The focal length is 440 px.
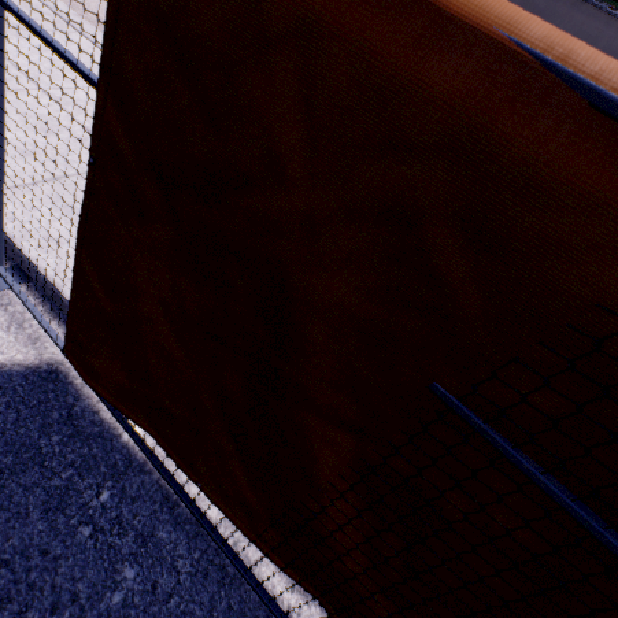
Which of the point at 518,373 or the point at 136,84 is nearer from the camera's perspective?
the point at 518,373

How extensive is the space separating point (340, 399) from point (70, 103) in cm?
408

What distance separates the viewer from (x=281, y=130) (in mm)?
999

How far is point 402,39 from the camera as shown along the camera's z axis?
2.66 ft

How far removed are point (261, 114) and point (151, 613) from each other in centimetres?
202

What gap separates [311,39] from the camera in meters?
0.87

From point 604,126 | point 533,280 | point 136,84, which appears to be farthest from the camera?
point 136,84

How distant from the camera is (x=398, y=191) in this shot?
37.0 inches

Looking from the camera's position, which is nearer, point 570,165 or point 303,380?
point 570,165

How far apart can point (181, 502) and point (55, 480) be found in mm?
603

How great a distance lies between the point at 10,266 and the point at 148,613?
6.82ft

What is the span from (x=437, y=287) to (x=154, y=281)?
0.94 m

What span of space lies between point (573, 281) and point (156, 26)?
110 centimetres

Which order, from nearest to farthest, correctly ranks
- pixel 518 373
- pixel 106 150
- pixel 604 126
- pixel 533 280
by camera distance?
pixel 604 126 → pixel 533 280 → pixel 518 373 → pixel 106 150

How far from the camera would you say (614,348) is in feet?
2.93

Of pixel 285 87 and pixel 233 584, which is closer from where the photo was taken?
pixel 285 87

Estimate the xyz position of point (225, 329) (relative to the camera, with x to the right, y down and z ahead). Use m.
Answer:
(-0.28, 0.06, 1.41)

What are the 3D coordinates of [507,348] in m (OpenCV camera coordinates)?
(0.42, 0.08, 0.99)

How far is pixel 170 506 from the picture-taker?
7.17 feet

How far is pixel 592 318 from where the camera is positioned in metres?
0.89

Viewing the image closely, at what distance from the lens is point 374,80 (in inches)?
33.7

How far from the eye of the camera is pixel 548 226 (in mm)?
843

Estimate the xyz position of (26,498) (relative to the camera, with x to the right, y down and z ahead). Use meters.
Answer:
(-1.26, 0.84, 1.92)
